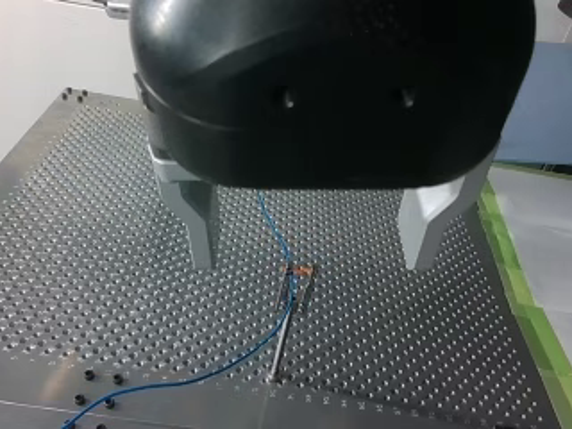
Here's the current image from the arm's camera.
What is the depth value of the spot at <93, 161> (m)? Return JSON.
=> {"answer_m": 0.898}
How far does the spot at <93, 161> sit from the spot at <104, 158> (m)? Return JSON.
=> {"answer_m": 0.022}
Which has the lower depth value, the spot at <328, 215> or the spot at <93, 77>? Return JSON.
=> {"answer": "spot at <328, 215>"}
